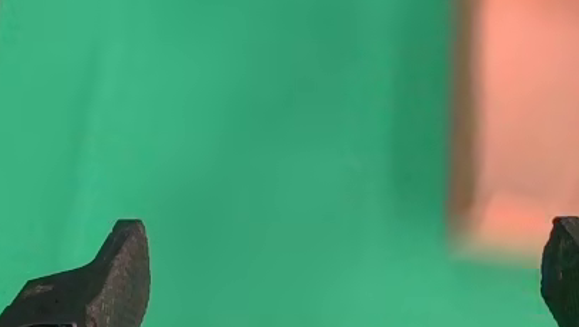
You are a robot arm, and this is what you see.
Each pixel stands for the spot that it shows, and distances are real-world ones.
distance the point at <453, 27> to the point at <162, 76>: 0.203 m.
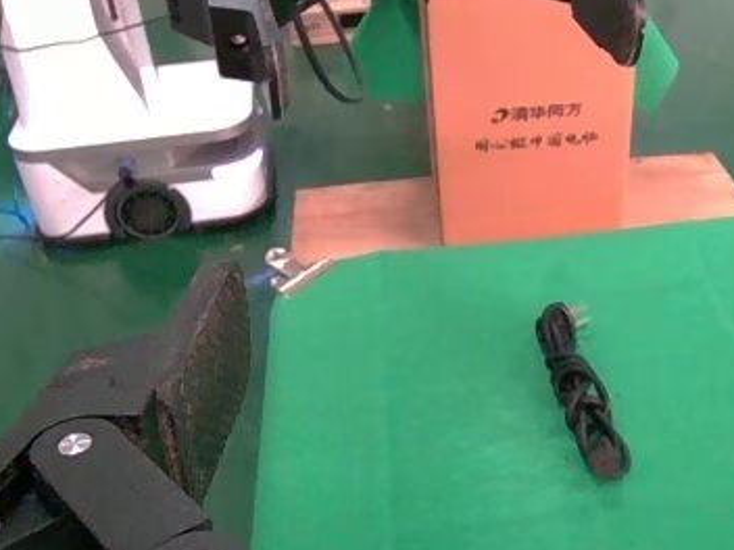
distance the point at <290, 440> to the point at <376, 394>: 0.085 m.
